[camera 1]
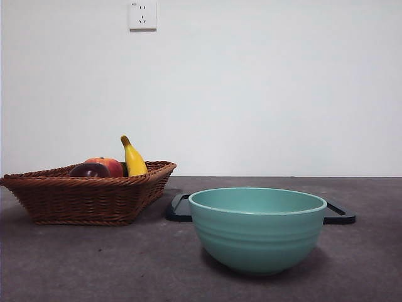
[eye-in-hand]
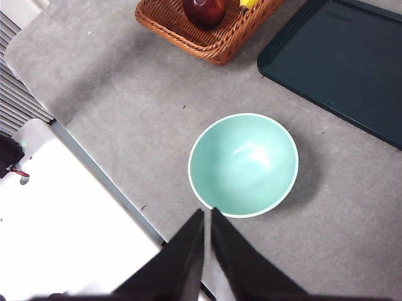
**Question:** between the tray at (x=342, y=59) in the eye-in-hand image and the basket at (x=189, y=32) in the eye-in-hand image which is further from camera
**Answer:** the basket

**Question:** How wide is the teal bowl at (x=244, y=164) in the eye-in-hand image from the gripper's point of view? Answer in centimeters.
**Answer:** approx. 11.9 cm

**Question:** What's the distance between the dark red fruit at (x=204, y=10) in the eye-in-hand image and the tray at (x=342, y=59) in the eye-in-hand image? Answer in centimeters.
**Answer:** approx. 20.7 cm

